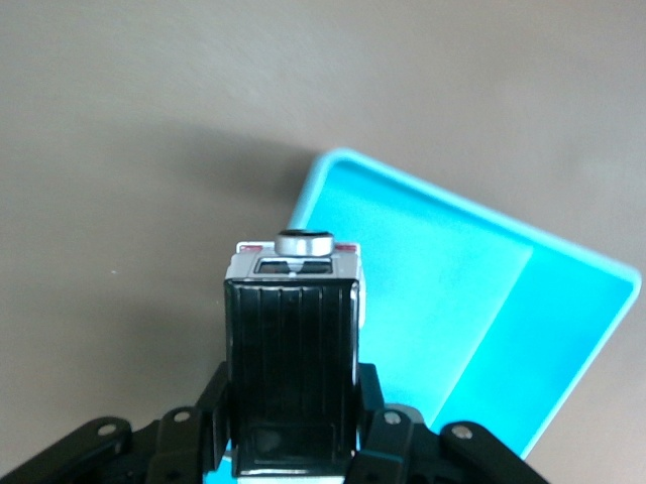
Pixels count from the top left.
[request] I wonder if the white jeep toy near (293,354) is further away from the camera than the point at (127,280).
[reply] no
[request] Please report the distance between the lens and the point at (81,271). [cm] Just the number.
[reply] 31
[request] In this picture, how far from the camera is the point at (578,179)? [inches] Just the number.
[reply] 13
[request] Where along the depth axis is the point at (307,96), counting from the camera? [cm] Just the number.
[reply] 29
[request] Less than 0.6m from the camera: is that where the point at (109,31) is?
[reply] yes
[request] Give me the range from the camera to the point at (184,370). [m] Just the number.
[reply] 0.35
